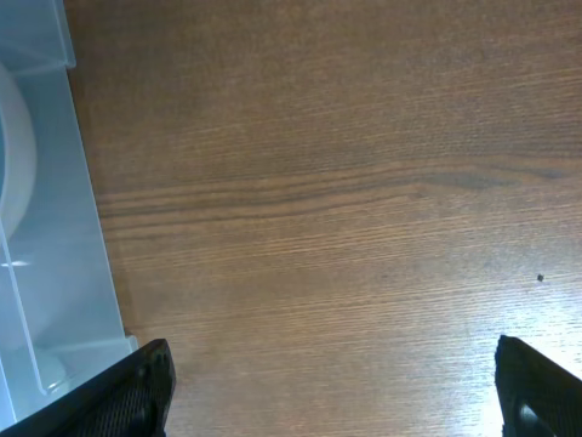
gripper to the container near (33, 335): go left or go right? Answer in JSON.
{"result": "left"}
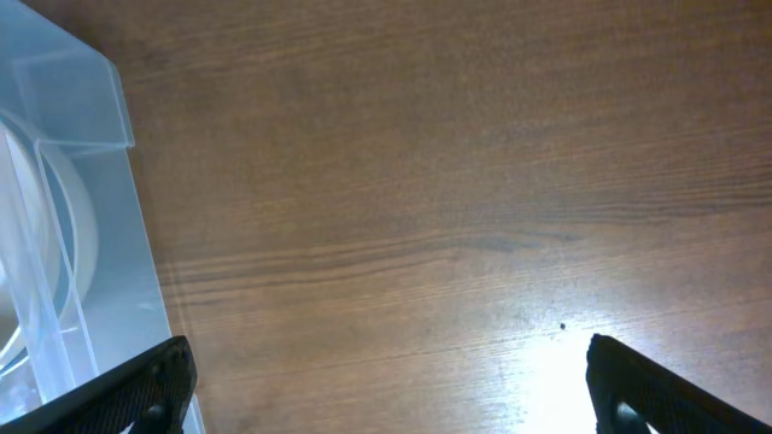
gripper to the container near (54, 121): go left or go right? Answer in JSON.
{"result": "left"}
